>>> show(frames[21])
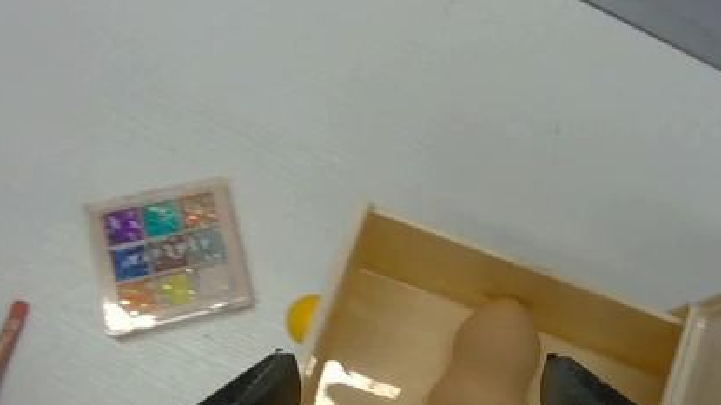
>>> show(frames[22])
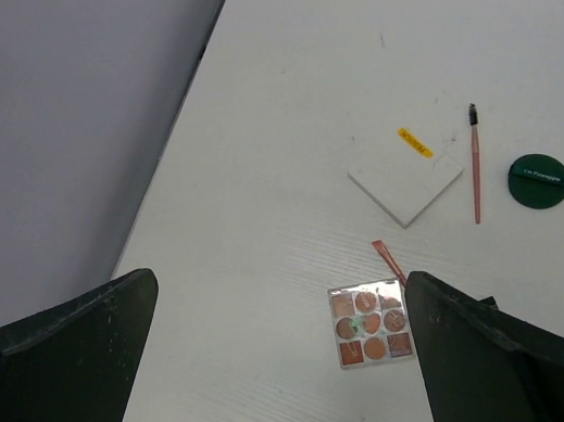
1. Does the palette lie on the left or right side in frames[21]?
left
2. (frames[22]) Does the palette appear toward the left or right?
right
